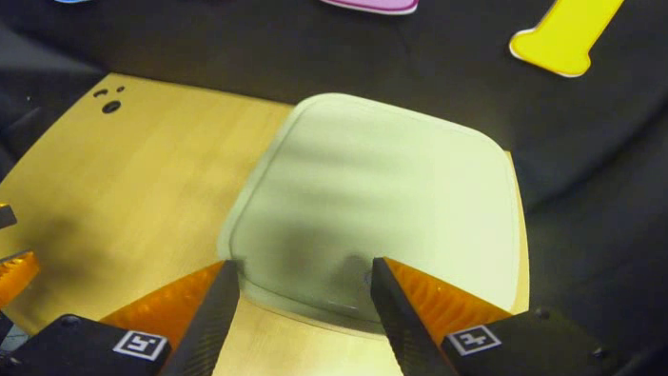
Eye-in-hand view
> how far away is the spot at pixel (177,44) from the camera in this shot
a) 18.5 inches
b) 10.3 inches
a)
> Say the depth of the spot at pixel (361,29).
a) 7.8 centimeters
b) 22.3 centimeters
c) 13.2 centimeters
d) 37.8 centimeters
d)
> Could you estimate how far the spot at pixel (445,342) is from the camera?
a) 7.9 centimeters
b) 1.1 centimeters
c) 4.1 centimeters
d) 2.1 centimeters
a)
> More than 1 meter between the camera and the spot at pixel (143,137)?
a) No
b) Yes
a)
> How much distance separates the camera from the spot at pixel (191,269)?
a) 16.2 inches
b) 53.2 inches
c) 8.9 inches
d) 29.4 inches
a)
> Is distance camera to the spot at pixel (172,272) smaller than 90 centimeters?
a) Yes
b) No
a)
